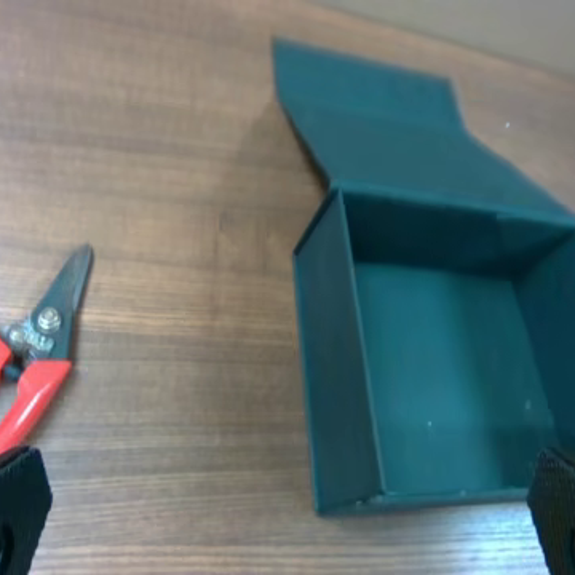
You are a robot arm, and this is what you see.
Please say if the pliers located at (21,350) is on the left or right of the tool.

Hmm, left.

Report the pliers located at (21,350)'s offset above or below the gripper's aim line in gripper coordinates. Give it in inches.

The gripper should go 3.2 inches down.

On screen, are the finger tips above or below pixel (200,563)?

The finger tips appear above pixel (200,563) in the photo.

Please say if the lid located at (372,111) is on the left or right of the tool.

Hmm, right.

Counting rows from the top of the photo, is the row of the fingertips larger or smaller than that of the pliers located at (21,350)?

The row number is larger for the fingertips.

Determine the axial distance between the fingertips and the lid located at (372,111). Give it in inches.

About 17.4 inches.

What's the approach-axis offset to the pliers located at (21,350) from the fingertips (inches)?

Roughly 6.5 inches.

